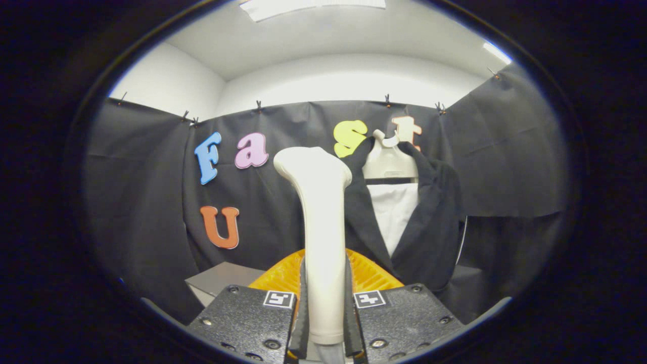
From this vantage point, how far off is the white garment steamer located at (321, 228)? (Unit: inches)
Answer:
4.4
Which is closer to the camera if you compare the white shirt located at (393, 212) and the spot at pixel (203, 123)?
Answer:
white shirt located at (393, 212)
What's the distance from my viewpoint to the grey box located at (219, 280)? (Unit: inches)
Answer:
16.2
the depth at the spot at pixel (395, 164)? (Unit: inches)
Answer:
12.8
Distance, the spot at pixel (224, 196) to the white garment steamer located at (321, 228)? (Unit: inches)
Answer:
33.9
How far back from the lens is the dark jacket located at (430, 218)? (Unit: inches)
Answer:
10.6
